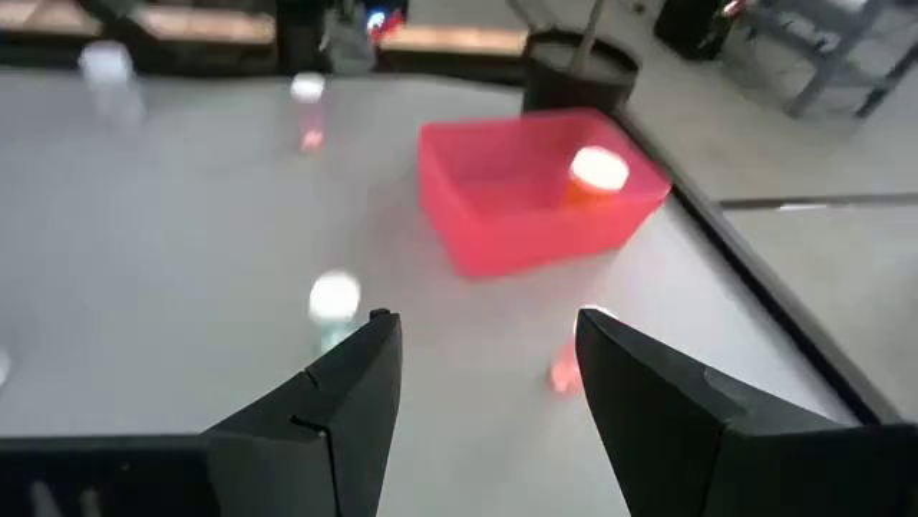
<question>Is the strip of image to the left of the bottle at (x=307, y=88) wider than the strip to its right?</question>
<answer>no</answer>
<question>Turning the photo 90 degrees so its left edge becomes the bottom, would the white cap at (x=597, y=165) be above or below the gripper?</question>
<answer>above</answer>
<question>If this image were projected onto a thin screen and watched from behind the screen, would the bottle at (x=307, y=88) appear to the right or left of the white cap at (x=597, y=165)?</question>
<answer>right</answer>
